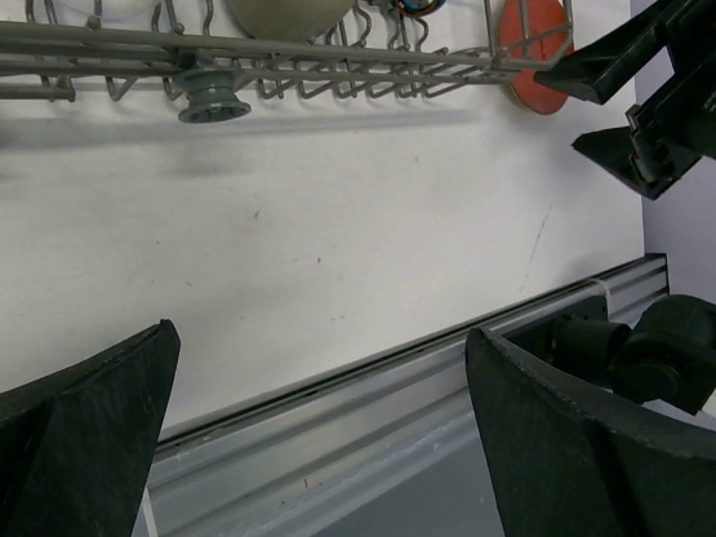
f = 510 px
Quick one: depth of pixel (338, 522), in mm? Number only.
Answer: 345
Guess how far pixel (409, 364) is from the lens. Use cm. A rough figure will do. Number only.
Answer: 39
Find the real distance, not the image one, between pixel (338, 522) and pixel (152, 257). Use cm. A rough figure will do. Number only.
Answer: 22
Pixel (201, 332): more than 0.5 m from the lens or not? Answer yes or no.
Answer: No
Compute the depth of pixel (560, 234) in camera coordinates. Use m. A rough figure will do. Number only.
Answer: 0.53
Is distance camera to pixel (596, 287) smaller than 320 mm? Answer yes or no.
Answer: No
